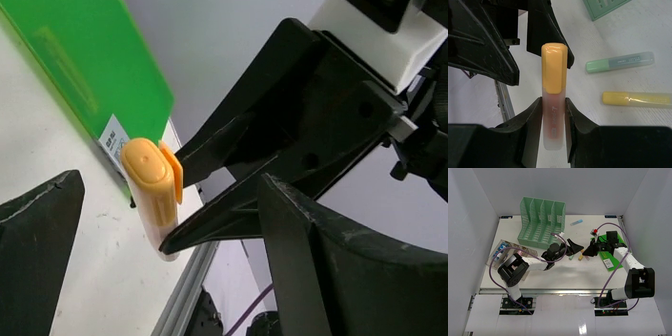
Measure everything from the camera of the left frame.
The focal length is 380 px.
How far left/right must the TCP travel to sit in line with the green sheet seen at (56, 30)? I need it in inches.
4.9in left
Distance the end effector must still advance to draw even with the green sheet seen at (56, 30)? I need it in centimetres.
roughly 24.5cm
